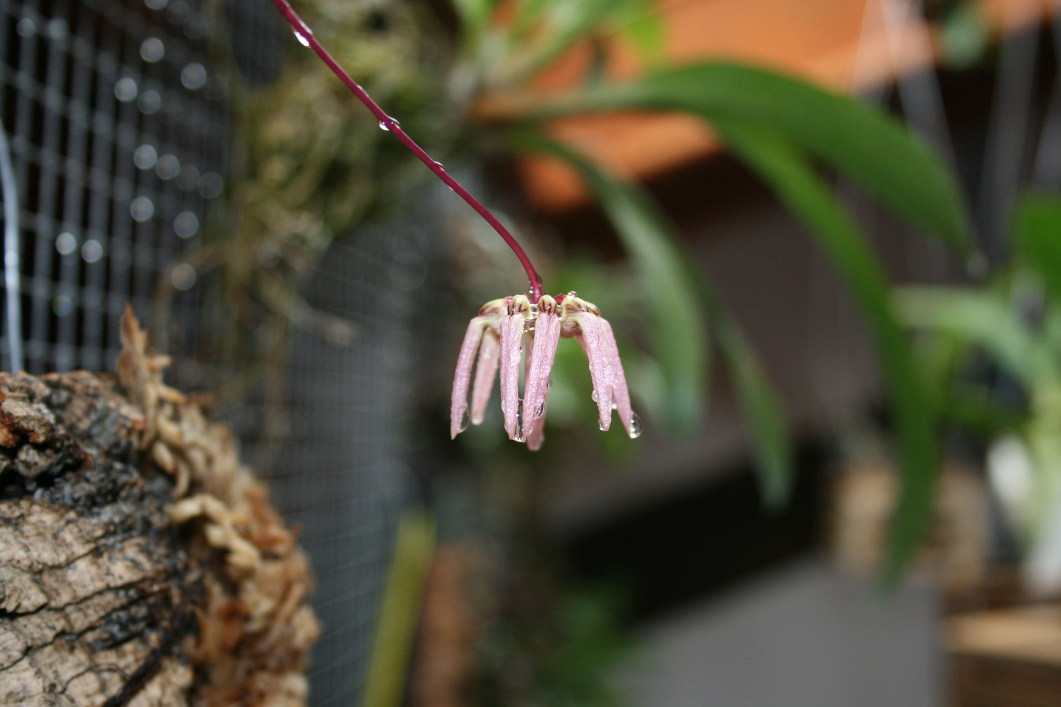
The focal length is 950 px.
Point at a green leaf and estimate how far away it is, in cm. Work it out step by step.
Location: (874, 312)
Endpoints: (772, 131), (929, 526)
Apparent size = √((929 − 772)² + (526 − 131)²) = 425 px
Real size ≈ 11.7 cm
Distance from the camera = focal length × real size / apparent size = 950 × 11.7 / 425 = 26.2 cm
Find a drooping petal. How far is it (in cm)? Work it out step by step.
Location: (540, 362)
Endpoints: (528, 442), (551, 298)
Apparent size = √((551 − 528)² + (442 − 298)²) = 146 px
Real size ≈ 1.8 cm
Distance from the camera = focal length × real size / apparent size = 950 × 1.8 / 146 = 11.7 cm
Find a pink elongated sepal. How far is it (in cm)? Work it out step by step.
Location: (512, 363)
Endpoints: (509, 438), (516, 295)
Apparent size = √((516 − 509)² + (438 − 295)²) = 143 px
Real size ≈ 1.8 cm
Distance from the camera = focal length × real size / apparent size = 950 × 1.8 / 143 = 12.0 cm
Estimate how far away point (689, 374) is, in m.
0.285
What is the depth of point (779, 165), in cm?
25.7
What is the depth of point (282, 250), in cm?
23.1
